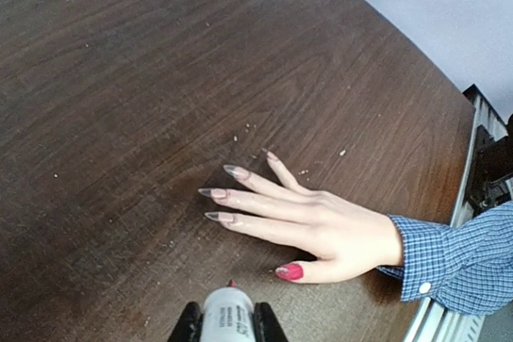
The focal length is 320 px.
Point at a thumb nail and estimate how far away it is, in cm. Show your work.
Location: (292, 270)
Opposite edges: (276, 274), (302, 270)
Apparent span = √((302 - 276)² + (274 - 270)²) = 26 px
Actual span ≈ 1.9 cm
Depth = focal length · actual span / apparent span = 320 · 1.9 / 26 = 23.4 cm
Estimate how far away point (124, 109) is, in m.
0.290
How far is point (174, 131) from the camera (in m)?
0.294
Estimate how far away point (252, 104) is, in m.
0.334
